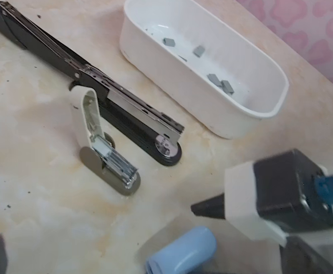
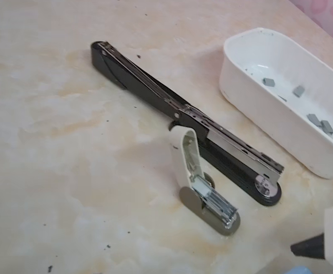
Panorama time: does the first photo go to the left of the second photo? no
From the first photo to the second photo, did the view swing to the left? yes
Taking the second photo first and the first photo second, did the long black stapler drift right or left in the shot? left
